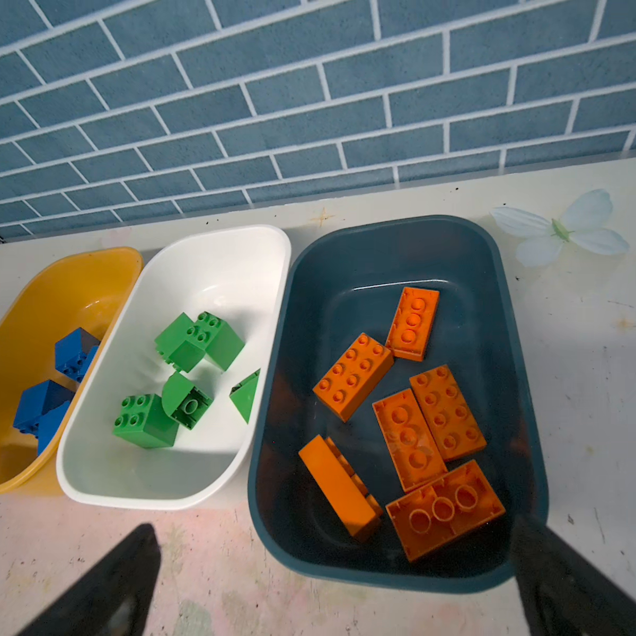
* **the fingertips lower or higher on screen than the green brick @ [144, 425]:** lower
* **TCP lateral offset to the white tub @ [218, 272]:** 12.1 cm left
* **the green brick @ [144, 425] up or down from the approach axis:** down
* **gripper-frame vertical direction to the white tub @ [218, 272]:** down
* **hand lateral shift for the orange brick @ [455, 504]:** 8.0 cm right
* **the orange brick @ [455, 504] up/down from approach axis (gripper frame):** 10.6 cm down
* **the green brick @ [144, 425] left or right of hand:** left
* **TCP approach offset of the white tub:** 32.3 cm
